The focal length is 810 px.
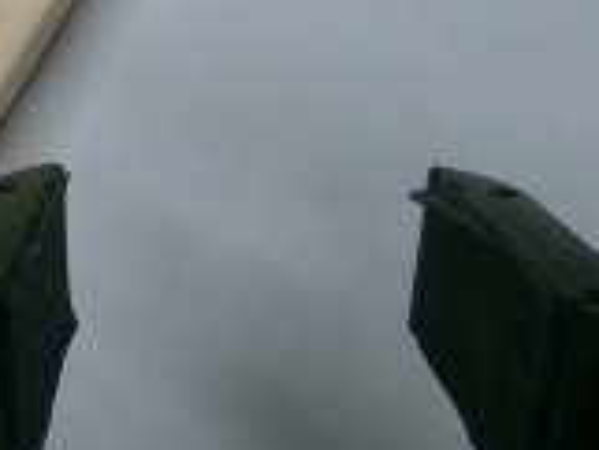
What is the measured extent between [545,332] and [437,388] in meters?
0.062

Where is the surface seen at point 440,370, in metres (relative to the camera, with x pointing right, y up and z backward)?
(0.016, -0.017, -0.100)

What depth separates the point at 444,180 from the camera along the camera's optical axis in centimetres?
10.5

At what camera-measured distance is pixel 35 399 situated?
8.1cm

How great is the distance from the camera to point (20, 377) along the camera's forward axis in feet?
0.244

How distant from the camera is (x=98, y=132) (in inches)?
6.17

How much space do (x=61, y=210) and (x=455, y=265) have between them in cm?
4.8

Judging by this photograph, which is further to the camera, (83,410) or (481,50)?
(481,50)

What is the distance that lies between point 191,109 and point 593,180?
0.074 metres

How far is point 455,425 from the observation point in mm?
136

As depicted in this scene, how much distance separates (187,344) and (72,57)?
66mm

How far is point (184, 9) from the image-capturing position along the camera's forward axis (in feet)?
0.554

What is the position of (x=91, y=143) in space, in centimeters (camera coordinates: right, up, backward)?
(-4.1, 1.6, -15.6)

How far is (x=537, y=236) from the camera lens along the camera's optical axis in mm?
89

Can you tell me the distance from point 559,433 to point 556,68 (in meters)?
0.098

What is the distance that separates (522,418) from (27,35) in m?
0.124

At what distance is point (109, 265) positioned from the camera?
14.6 cm

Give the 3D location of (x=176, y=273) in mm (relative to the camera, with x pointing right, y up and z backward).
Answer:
(-23, -9, -145)

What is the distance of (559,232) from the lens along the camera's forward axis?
0.091m

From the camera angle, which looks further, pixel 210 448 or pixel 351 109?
pixel 351 109
